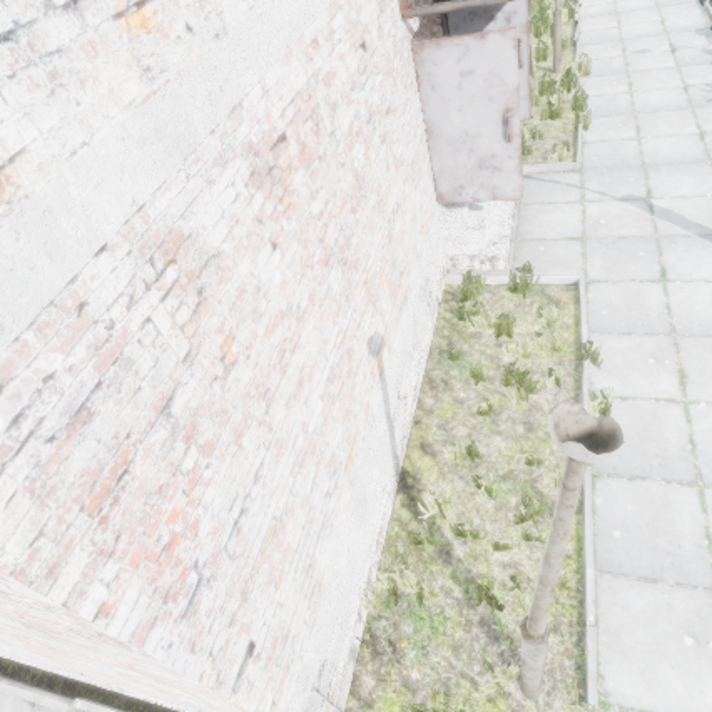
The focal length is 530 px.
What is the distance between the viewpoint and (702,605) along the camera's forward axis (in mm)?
4580

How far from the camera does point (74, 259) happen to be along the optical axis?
198cm

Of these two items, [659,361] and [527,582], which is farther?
[659,361]

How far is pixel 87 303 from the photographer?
2047mm

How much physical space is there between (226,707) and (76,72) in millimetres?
3599

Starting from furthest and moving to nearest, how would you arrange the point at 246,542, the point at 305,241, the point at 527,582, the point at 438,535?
the point at 438,535 → the point at 527,582 → the point at 305,241 → the point at 246,542

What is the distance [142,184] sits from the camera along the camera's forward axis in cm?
226

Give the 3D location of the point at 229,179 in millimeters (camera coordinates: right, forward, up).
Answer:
(-670, 2821, 949)

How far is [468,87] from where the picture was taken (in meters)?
6.06

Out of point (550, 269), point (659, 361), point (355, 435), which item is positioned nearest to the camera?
point (355, 435)

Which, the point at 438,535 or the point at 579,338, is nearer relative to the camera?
the point at 438,535

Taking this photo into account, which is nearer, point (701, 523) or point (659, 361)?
point (701, 523)

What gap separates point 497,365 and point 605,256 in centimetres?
255

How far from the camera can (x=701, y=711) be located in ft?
13.7

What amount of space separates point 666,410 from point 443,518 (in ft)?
8.94

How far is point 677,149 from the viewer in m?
8.88

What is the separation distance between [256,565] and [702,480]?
14.6 feet

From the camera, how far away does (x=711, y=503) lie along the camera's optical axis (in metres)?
5.07

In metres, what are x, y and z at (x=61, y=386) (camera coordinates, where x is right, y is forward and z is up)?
(-1.05, 1.97, -0.10)

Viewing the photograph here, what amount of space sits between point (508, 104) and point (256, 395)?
495 cm

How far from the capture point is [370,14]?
15.2ft

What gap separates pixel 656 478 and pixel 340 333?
11.8ft

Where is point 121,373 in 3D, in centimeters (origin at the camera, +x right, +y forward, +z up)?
(-95, 223, -6)
